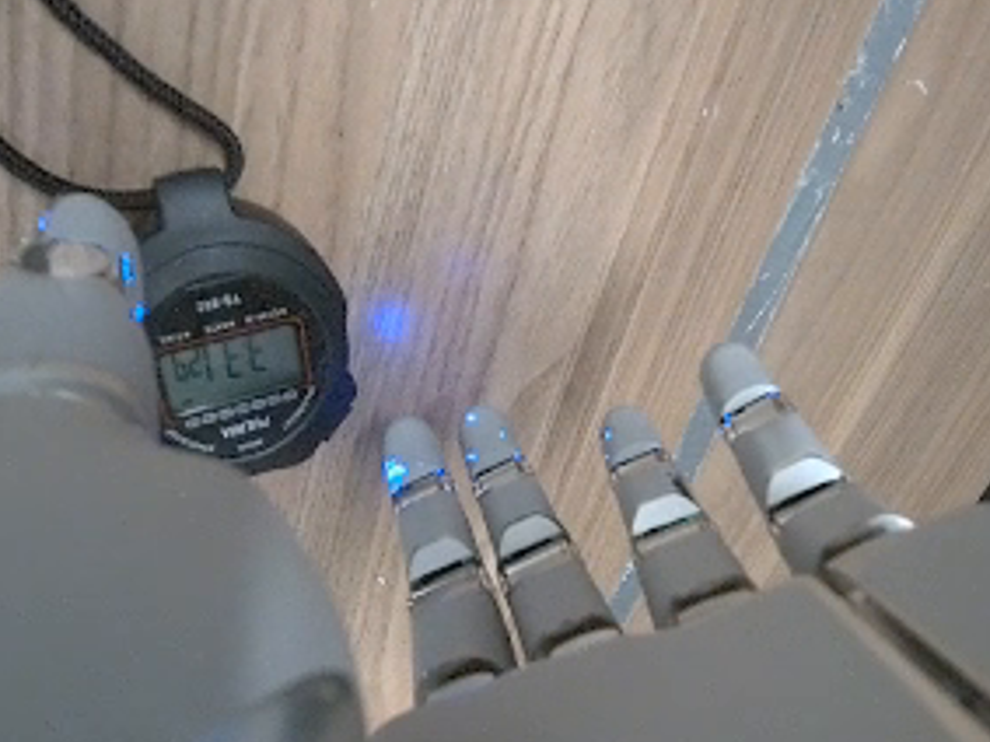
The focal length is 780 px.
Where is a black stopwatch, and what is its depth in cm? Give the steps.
Position in the image: (239, 285)
Opposite edges: (230, 195), (263, 470)
Span in the image = sqrt((263 - 230)^2 + (470 - 195)^2) = 277 px
True span: about 6.2 cm
Depth = focal length * true span / span in the image = 780 * 6.2 / 277 = 17.5 cm
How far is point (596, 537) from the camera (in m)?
0.307
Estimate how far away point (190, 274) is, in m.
0.166
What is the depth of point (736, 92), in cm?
23.1
